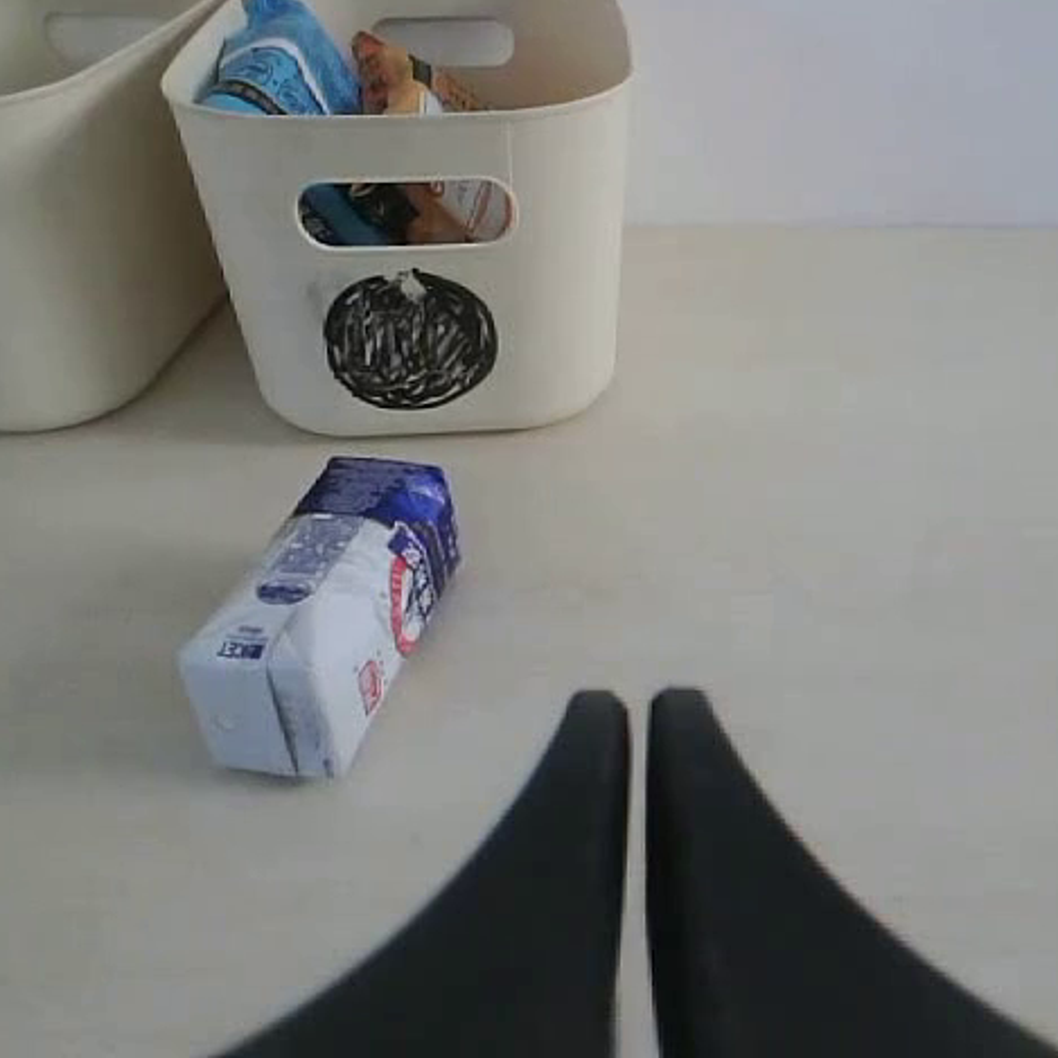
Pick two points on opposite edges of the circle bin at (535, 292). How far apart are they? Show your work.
Real span ≈ 15.6 cm
Edge pixels: (206, 205), (621, 205)
Span in pixels = 621 - 206 = 415 px
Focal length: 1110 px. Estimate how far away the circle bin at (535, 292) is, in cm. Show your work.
Depth = focal length × real span / span in pixels = 1110 × 15.6 / 415 = 41.7 cm
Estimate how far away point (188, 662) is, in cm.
31.1
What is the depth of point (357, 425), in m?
0.474
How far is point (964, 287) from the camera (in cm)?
60.5
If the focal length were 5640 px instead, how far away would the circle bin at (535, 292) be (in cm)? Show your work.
Depth = focal length × real span / span in pixels = 5640 × 15.6 / 415 = 212.0 cm
